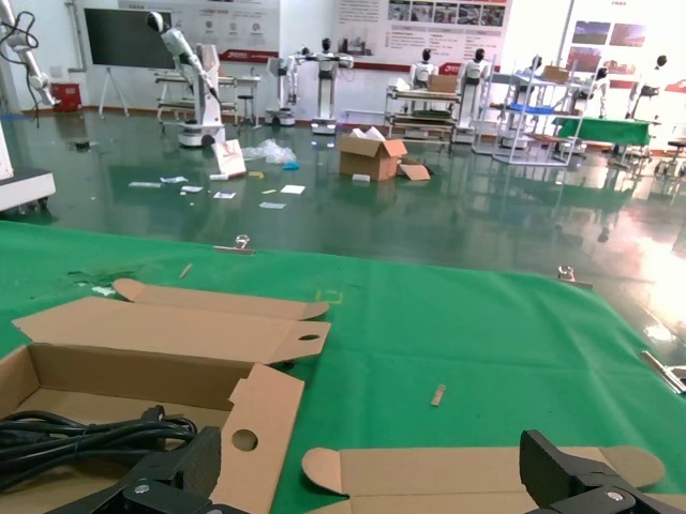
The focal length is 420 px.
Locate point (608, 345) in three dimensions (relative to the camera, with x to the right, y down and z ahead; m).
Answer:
(0.365, 0.119, 0.577)

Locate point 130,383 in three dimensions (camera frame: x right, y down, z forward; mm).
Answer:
(-216, 125, 419)

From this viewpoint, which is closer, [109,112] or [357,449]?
[357,449]

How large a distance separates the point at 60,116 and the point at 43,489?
7.368m

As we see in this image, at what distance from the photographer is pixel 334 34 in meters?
5.819

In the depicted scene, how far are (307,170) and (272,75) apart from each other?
2.381 m

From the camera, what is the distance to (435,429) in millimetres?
426

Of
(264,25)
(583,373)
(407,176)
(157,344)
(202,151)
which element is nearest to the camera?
(157,344)

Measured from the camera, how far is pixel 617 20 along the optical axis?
504.8 cm

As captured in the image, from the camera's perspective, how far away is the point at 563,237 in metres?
3.148

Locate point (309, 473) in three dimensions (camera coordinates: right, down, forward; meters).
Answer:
(-0.031, 0.183, 0.356)

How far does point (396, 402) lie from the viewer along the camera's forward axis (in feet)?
1.503

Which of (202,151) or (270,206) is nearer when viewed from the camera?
(270,206)

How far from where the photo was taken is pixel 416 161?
15.728 feet

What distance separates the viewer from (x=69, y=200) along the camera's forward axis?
314.0 centimetres

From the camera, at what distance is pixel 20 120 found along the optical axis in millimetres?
5706

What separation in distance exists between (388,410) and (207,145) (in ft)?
17.142

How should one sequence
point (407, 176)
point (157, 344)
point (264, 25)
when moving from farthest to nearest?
point (264, 25), point (407, 176), point (157, 344)

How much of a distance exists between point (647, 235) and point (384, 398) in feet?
12.039

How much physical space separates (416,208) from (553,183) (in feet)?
5.831

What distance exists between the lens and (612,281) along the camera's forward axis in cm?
247.8

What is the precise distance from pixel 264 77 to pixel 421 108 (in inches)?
90.90

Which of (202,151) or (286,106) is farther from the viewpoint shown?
(286,106)
